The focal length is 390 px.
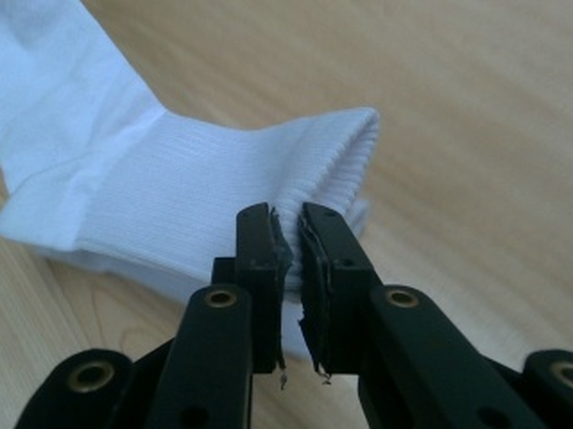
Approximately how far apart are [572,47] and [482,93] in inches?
2.23

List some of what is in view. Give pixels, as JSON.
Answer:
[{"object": "ribbed cuff", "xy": [303, 168]}]

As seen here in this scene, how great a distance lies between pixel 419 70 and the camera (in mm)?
219

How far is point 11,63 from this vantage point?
19.5 centimetres

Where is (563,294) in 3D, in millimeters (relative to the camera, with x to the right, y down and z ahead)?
(105, 30, 158)

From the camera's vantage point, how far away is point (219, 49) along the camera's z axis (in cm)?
24.3

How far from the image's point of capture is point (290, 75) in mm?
226

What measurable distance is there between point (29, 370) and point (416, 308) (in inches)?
6.59

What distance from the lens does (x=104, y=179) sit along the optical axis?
163 mm

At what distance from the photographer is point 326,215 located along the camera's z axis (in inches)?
3.95

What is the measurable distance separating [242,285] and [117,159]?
12.0cm

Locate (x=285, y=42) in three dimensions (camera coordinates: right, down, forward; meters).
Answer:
(-0.001, -0.106, 0.240)

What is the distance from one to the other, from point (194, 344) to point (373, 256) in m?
0.12

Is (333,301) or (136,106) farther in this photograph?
(136,106)

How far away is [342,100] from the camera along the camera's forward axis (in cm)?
21.3

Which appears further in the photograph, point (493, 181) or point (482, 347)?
point (493, 181)

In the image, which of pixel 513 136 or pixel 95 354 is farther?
pixel 513 136

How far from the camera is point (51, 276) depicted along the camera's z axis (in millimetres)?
178
